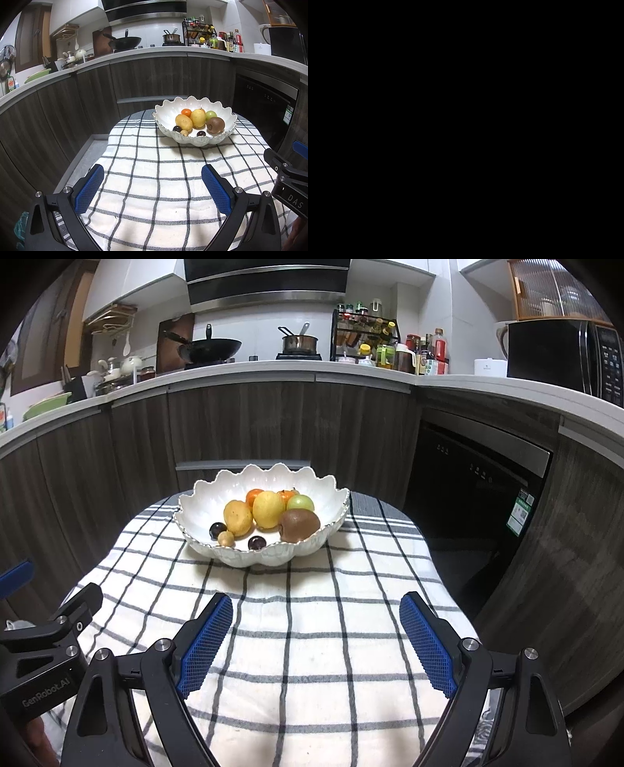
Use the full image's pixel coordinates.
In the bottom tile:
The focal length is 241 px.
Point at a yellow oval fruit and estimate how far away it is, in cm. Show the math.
Position in the image: (237, 518)
Edge pixels: (225, 522), (252, 513)
Size in pixels = √((252 − 225)² + (522 − 513)²) = 28 px
True size ≈ 4.6 cm
Distance from the camera = focal length × true size / size in pixels = 241 × 4.6 / 28 = 39.6 cm
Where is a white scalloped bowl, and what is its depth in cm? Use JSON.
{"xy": [207, 497], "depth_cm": 41.6}
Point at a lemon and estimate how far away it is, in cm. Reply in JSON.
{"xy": [268, 509], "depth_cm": 37.1}
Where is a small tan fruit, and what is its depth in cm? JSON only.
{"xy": [226, 538], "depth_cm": 33.7}
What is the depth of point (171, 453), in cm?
84.9
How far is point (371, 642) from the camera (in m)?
0.234
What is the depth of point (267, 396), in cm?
75.9
